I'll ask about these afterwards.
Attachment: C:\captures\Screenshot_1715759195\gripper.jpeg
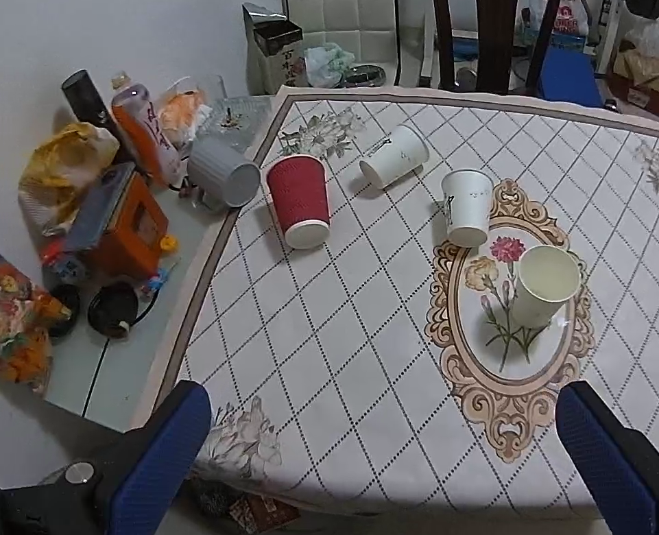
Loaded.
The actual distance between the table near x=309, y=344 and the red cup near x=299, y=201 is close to eighteen centimetres.
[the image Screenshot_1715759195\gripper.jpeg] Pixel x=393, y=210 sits fifty-nine centimetres from the camera.
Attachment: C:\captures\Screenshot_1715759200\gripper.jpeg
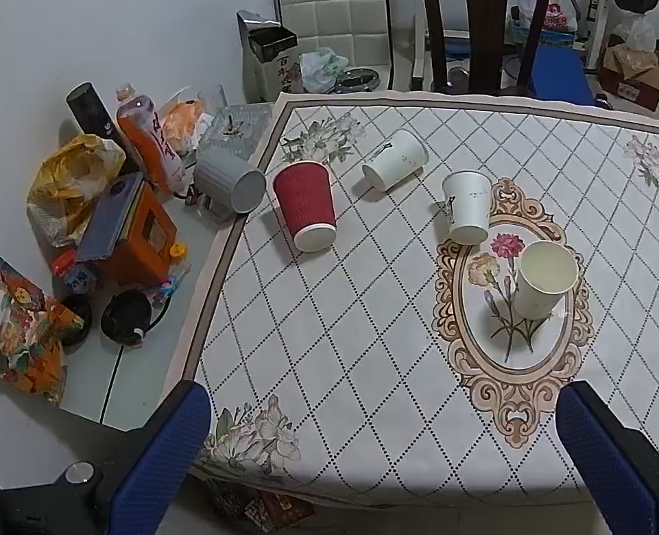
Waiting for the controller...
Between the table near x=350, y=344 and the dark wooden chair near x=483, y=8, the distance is one hundred fifteen centimetres.
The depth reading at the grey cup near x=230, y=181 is sixty-one centimetres.
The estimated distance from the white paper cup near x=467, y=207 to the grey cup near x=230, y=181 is thirty-four centimetres.
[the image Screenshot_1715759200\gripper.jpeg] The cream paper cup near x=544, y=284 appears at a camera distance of forty-two centimetres.
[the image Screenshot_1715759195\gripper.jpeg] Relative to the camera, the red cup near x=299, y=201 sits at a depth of fifty-four centimetres.
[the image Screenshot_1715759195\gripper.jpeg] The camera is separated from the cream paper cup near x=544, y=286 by forty centimetres.
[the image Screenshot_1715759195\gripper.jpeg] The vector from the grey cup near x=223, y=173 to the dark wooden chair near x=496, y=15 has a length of one hundred three centimetres.
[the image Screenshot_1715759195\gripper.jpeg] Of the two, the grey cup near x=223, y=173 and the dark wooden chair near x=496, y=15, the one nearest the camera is the grey cup.
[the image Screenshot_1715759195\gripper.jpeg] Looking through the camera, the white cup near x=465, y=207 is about fifty-one centimetres away.
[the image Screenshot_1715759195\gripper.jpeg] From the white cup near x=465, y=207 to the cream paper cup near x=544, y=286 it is sixteen centimetres.
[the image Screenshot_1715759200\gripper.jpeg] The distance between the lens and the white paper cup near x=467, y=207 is fifty-three centimetres.
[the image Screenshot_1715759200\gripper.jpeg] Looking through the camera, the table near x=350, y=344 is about fifty-one centimetres away.
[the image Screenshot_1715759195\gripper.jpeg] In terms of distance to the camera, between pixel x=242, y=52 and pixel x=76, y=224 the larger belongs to pixel x=242, y=52.
